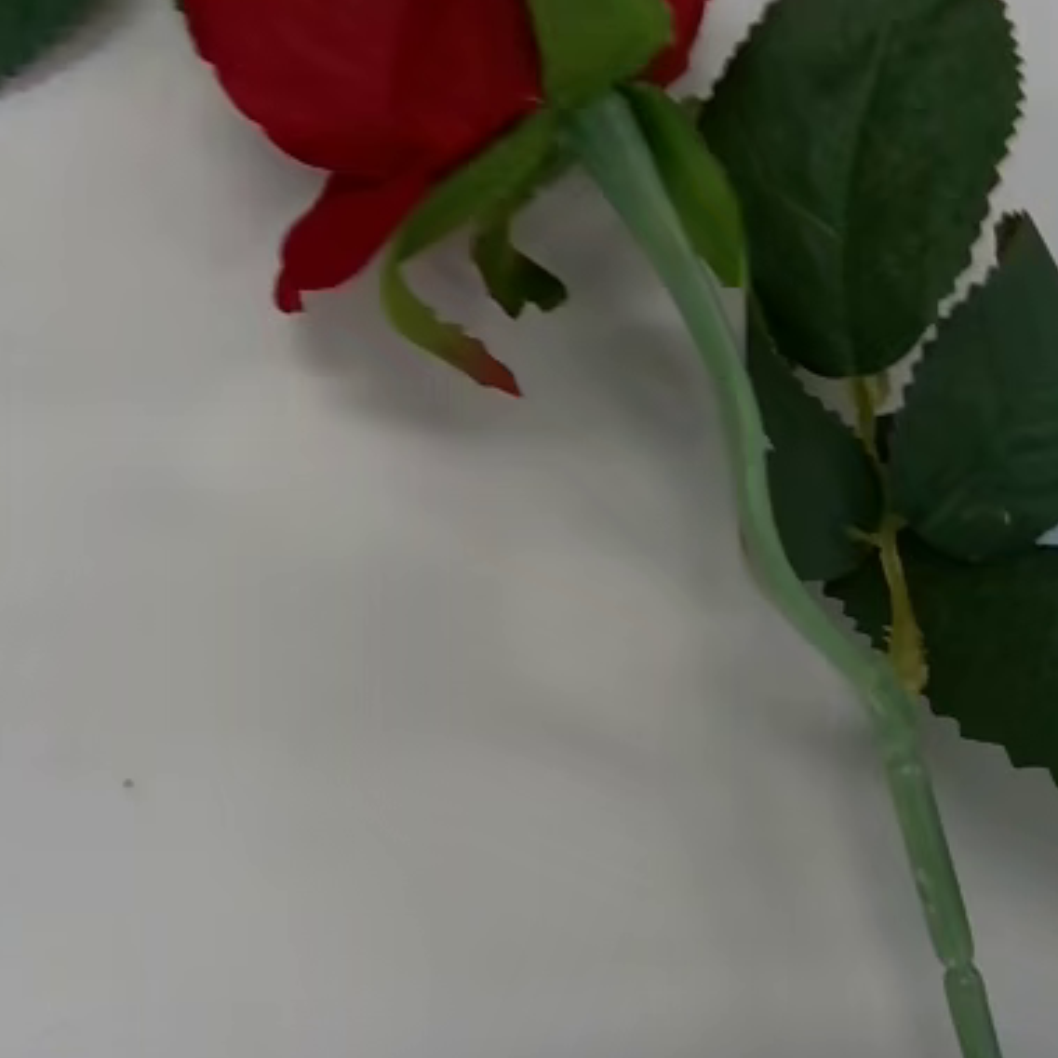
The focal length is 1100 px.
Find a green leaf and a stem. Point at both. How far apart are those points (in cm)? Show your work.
Green leaf: at (869, 129), depth ≈ 14.5 cm
Stem: at (609, 143), depth ≈ 13.2 cm
Offset across the image ≈ 3.5 cm
Depth offset = 14.5 - 13.2 = 1.3 cm
Distance = √(offset across the image² + depth offset²) = √(3.5² + 1.3²) = 3.7 cm
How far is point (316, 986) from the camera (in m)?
0.153
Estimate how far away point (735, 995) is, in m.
0.165
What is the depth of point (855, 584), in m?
0.160
